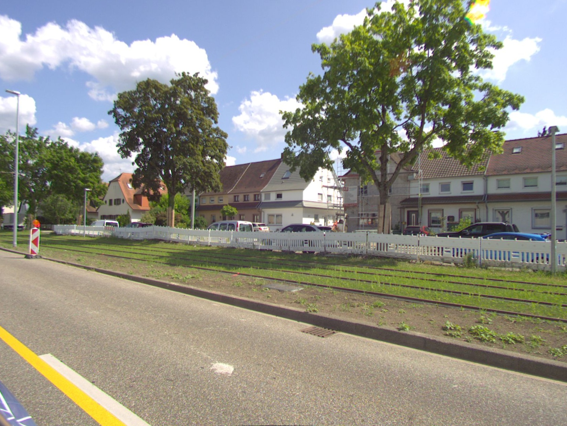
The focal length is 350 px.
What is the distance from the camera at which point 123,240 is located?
2825 cm

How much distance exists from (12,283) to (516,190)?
31.5 meters

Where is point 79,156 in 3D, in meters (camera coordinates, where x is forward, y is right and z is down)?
(37.57, -21.92, -5.94)

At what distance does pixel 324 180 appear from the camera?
44.1 meters

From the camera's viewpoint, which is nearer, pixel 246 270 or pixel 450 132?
pixel 246 270

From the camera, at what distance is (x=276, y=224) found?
43324 mm

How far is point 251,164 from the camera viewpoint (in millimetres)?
52240

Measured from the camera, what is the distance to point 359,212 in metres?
36.0

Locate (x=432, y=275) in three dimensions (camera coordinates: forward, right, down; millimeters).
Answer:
(11383, 4730, 1934)

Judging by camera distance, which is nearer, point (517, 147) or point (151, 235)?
point (151, 235)

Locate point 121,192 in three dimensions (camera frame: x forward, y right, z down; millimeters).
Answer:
(59479, -27546, -3429)

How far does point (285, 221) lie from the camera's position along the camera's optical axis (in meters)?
42.0

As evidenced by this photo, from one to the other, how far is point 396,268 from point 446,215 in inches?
805

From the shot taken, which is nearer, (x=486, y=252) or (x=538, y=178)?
(x=486, y=252)

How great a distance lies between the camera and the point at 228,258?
16286 millimetres

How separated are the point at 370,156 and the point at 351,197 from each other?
52.1ft

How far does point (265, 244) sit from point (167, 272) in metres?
8.93

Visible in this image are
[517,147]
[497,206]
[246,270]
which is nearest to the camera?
[246,270]

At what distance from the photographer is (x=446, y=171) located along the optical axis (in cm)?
3167

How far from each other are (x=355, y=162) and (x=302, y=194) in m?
23.4

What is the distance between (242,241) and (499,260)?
12.6 m

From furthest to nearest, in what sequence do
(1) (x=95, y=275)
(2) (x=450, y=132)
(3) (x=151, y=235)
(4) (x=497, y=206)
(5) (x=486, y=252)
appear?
(4) (x=497, y=206) → (3) (x=151, y=235) → (2) (x=450, y=132) → (5) (x=486, y=252) → (1) (x=95, y=275)

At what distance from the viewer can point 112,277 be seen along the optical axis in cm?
994
